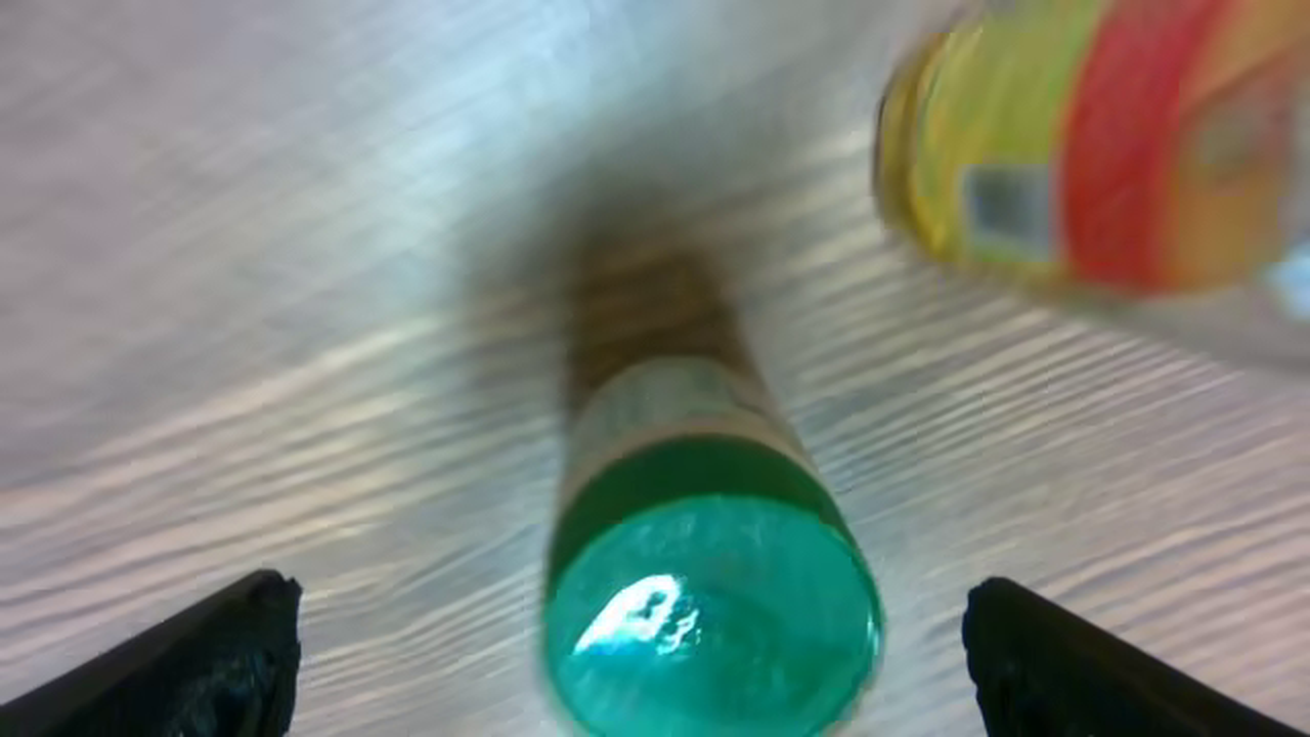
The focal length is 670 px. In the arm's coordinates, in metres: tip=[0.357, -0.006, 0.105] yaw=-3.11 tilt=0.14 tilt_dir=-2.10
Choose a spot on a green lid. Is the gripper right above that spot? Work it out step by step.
Green lid: at (707, 596)
Spot straight below the gripper: (639, 527)
Error right in the image ≈ 0.012 m
Error up in the image ≈ -0.013 m
Image right, in the arm's axes = (cos(yaw), sin(yaw)) = (cos(-3.11), sin(-3.11)) = (-1.000, -0.032)
Image up, in the arm's axes = (-sin(yaw), cos(yaw)) = (0.032, -1.000)
Move = error right * image right + error up * image up = 0.012 * (-1.000, -0.032) + (-0.013) * (0.032, -1.000) = (-0.012, 0.013) m
Target = tip + move = (0.357, -0.006) + (-0.012, 0.013) = (0.345, 0.007) m
Distance to move = sqrt((-0.012)^2 + 0.013^2) = 0.018 m
Lined up (within 0.02 m)? 0.018 < 0.02, so yes
